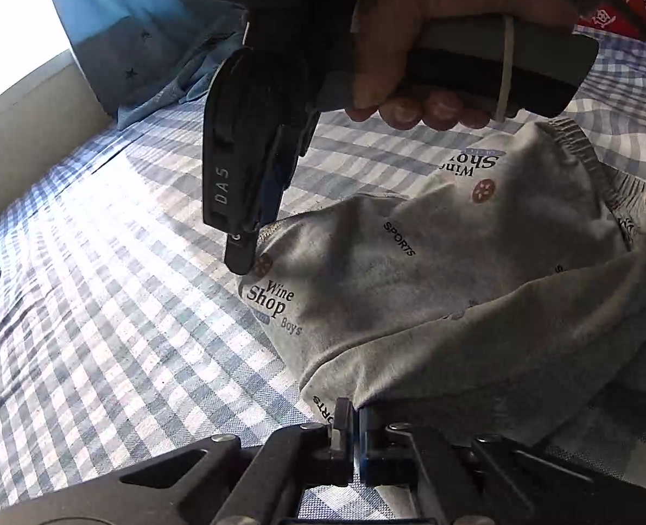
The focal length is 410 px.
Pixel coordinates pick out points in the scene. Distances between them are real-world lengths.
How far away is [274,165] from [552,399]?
0.553 ft

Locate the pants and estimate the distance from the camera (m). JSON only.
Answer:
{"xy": [450, 274], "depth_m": 0.204}

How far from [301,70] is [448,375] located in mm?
138

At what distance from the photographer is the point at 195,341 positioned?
282 millimetres

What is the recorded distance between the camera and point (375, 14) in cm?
14.5

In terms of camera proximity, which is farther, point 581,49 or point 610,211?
point 610,211

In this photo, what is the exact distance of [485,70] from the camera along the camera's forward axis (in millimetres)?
156

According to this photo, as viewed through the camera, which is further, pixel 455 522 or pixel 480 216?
pixel 480 216

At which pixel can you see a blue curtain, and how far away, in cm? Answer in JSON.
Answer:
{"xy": [124, 19], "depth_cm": 93.5}

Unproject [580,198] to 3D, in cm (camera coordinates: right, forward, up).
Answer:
(15.6, 21.1, 4.4)

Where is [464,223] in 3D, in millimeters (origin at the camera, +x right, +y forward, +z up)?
(79, 217, 23)

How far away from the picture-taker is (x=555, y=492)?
2.37 inches

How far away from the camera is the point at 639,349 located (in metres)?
0.17

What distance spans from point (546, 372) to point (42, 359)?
0.42m

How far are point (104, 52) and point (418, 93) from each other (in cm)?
113.6

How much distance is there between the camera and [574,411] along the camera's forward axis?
15.1 cm

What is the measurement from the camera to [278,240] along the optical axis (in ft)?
0.79

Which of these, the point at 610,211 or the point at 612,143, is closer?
the point at 610,211

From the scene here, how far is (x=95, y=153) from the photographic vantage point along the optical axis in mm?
836
